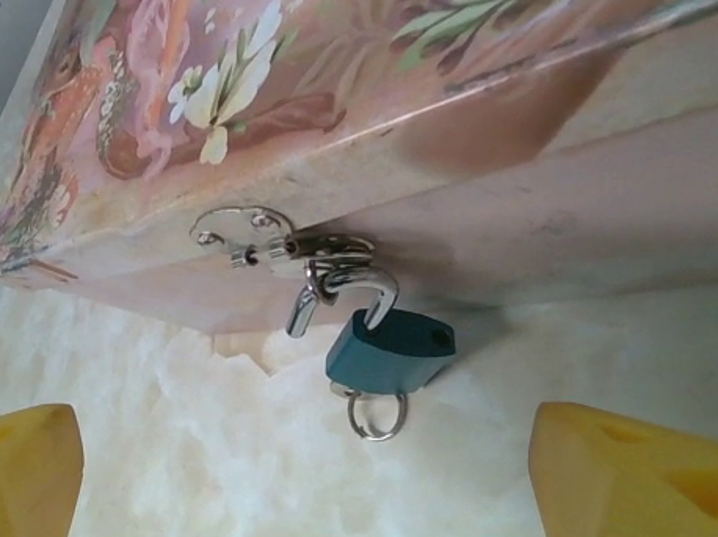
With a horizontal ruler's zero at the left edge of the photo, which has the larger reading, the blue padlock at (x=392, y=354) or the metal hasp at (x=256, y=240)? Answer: The blue padlock
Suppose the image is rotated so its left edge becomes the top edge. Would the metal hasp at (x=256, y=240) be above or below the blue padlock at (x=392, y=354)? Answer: Above
